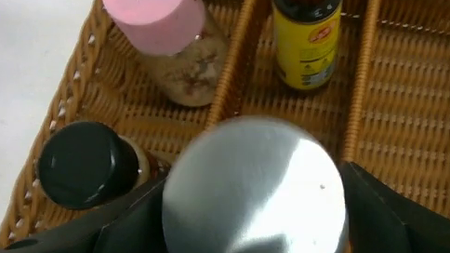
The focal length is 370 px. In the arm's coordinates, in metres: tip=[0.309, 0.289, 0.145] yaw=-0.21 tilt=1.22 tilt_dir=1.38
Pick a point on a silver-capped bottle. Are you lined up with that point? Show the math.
Silver-capped bottle: pixel (253, 215)
Spot straight below the gripper: (263, 172)
Error right in the picture ≈ 0.002 m
Error up in the picture ≈ -0.022 m
Picture right, in the arm's axes = (cos(yaw), sin(yaw)) = (cos(-0.21), sin(-0.21)) = (0.978, -0.208)
Picture up, in the arm's axes = (-sin(yaw), cos(yaw)) = (0.208, 0.978)
Move = error right × picture right + error up × picture up = 0.002 × (0.978, -0.208) + (-0.022) × (0.208, 0.978) = (-0.003, -0.022) m
New position = tip + move = (0.309, 0.289) + (-0.003, -0.022) = (0.306, 0.267) m
Length of the move = √((-0.003)² + (-0.022)²) = 0.022 m
Lined up (within 0.02 m)? 0.022 ≥ 0.02, so no
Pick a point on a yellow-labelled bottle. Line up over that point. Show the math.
Yellow-labelled bottle: pixel (304, 38)
Spot straight below the gripper: (263, 172)
Error right in the picture ≈ 0.020 m
Error up in the picture ≈ 0.080 m
Picture right, in the arm's axes = (cos(yaw), sin(yaw)) = (cos(-0.21), sin(-0.21)) = (0.978, -0.208)
Picture up, in the arm's axes = (-sin(yaw), cos(yaw)) = (0.208, 0.978)
Move = error right × picture right + error up × picture up = 0.020 × (0.978, -0.208) + 0.080 × (0.208, 0.978) = (0.036, 0.074) m
New position = tip + move = (0.309, 0.289) + (0.036, 0.074) = (0.345, 0.363) m
Length of the move = √(0.036² + 0.074²) = 0.082 m
Lined up already (within 0.02 m)? 0.082 ≥ 0.02, so no
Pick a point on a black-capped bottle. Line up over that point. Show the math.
Black-capped bottle: pixel (86, 164)
Spot straight below the gripper: (263, 172)
Error right in the picture ≈ -0.079 m
Error up in the picture ≈ 0.007 m
Picture right, in the arm's axes = (cos(yaw), sin(yaw)) = (cos(-0.21), sin(-0.21)) = (0.978, -0.208)
Picture up, in the arm's axes = (-sin(yaw), cos(yaw)) = (0.208, 0.978)
Move = error right × picture right + error up × picture up = -0.079 × (0.978, -0.208) + 0.007 × (0.208, 0.978) = (-0.076, 0.023) m
New position = tip + move = (0.309, 0.289) + (-0.076, 0.023) = (0.233, 0.312) m
Length of the move = √((-0.076)² + 0.023²) = 0.079 m
Lined up already (within 0.02 m)? 0.079 ≥ 0.02, so no
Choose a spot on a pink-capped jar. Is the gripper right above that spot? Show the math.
Pink-capped jar: pixel (158, 24)
Spot straight below the gripper: (263, 172)
Error right in the picture ≈ -0.054 m
Error up in the picture ≈ 0.079 m
Picture right, in the arm's axes = (cos(yaw), sin(yaw)) = (cos(-0.21), sin(-0.21)) = (0.978, -0.208)
Picture up, in the arm's axes = (-sin(yaw), cos(yaw)) = (0.208, 0.978)
Move = error right × picture right + error up × picture up = -0.054 × (0.978, -0.208) + 0.079 × (0.208, 0.978) = (-0.036, 0.088) m
New position = tip + move = (0.309, 0.289) + (-0.036, 0.088) = (0.273, 0.377) m
Length of the move = √((-0.036)² + 0.088²) = 0.095 m
Lined up (within 0.02 m)? 0.095 ≥ 0.02, so no
